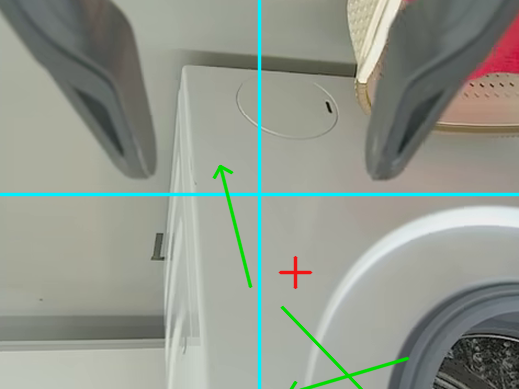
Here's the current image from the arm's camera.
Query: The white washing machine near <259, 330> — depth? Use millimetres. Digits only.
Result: 407
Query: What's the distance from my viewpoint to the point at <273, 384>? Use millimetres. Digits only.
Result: 384
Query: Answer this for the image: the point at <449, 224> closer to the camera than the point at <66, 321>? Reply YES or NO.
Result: YES
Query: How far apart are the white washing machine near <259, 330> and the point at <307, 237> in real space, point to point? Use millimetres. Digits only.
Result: 96
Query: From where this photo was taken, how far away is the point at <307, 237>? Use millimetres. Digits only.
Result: 466
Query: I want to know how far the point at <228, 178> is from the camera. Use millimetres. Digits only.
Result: 496
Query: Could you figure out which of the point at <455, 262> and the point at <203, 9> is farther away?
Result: point at <203, 9>
